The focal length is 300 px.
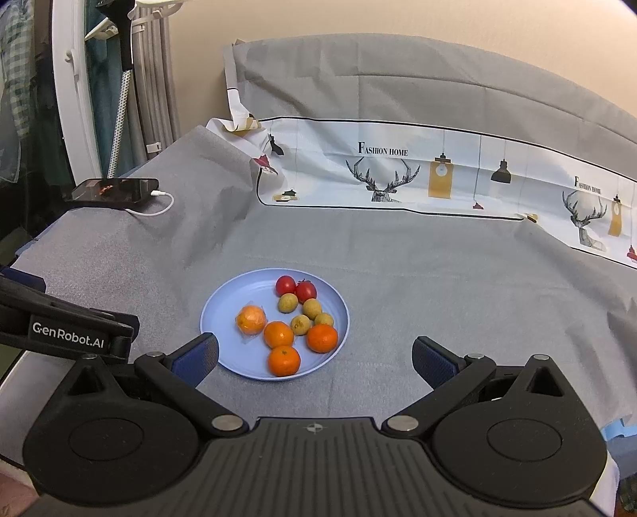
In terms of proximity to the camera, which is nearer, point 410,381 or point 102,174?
point 410,381

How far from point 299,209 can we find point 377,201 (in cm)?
18.7

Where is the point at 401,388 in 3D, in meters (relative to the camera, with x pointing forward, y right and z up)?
(0.329, 0.102, -0.147)

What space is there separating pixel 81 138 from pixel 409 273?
1160 millimetres

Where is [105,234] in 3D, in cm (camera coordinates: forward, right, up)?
(31.9, -27.6, 4.3)

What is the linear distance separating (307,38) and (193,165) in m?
0.476

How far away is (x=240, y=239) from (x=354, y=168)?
354 millimetres

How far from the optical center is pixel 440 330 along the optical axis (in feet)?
1.306

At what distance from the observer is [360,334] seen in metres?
0.398

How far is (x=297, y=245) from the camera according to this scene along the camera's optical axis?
56.1cm

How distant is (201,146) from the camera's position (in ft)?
1.683

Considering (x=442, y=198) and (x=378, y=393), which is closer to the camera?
(x=378, y=393)

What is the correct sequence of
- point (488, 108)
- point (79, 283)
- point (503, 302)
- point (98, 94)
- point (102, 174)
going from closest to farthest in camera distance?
point (79, 283)
point (503, 302)
point (488, 108)
point (98, 94)
point (102, 174)

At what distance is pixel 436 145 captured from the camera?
25.77 inches

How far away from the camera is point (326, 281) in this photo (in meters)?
0.485

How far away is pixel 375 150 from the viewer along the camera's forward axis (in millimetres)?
695

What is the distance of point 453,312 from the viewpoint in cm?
42.5

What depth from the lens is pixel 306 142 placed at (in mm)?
717

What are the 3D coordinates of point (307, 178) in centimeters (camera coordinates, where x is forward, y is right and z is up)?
(75.7, -2.3, 22.9)

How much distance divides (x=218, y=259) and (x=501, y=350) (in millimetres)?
483

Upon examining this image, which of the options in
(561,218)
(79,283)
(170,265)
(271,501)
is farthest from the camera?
(561,218)

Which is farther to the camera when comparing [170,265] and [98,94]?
[98,94]

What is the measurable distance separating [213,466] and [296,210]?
2.119 feet
